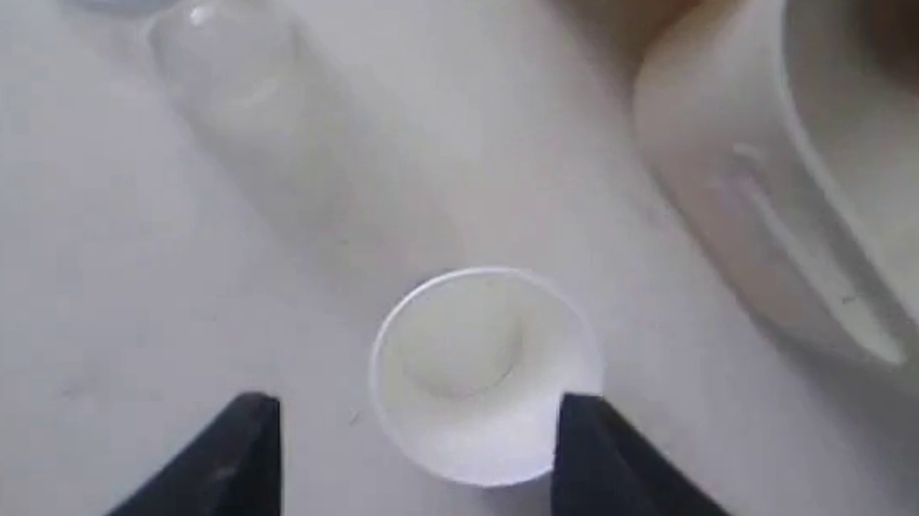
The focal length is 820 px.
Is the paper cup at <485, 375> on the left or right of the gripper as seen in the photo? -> Right.
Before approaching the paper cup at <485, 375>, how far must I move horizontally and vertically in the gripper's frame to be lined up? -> 2.7cm to the right / 10.3cm down.
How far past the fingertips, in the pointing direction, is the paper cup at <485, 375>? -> 19.9cm.
